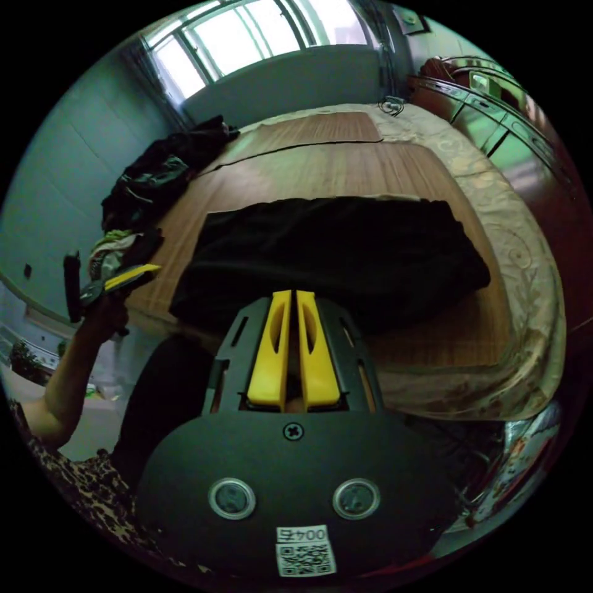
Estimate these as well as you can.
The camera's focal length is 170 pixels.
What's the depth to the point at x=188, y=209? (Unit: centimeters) 53 cm
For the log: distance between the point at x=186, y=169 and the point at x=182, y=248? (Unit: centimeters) 60 cm
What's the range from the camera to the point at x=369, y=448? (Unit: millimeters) 38 mm
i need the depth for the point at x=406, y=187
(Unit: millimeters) 309 mm
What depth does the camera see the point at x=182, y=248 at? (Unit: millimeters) 438 mm
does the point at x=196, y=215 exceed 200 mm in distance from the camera yes
